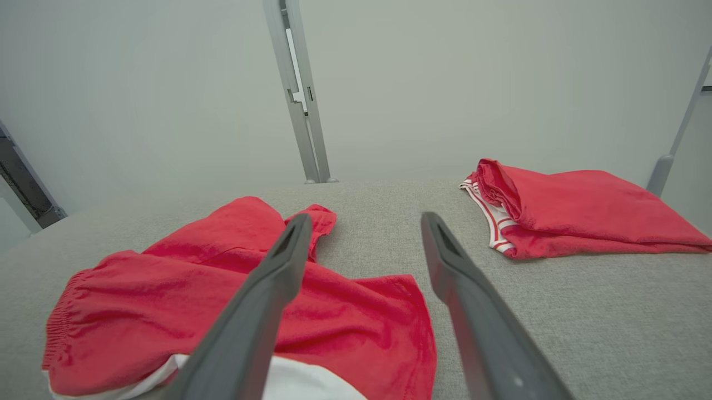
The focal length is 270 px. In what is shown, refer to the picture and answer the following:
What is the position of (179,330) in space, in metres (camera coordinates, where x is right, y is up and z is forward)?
(-0.142, -0.104, 0.218)

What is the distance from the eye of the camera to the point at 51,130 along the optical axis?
845 mm

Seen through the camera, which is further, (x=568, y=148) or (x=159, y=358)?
(x=568, y=148)

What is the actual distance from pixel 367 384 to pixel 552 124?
0.782 meters

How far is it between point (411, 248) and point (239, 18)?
689 millimetres

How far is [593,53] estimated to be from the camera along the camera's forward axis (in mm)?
609

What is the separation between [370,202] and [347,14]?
48.3cm

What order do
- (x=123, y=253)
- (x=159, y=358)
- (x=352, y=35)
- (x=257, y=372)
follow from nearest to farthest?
(x=257, y=372), (x=159, y=358), (x=123, y=253), (x=352, y=35)

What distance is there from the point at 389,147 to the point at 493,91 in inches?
11.32

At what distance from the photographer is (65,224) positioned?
49.7cm

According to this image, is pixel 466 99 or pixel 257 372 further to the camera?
pixel 466 99

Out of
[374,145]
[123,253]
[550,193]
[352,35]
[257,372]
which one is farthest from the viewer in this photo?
[374,145]

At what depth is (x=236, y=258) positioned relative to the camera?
0.832ft

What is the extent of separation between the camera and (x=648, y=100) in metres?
0.641

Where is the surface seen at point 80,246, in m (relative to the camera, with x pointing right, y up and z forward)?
(-0.417, -0.070, 0.401)

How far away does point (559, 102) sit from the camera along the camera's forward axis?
2.190 feet

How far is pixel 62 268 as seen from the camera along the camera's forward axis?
14.10 inches

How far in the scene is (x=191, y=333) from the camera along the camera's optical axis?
0.713ft

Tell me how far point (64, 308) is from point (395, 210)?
0.344 meters

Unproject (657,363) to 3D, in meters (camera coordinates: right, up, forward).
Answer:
(0.208, -0.112, 0.177)

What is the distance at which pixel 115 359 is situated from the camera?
7.74 inches

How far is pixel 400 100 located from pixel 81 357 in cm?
70.8

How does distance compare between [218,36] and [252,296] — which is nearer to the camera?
[252,296]
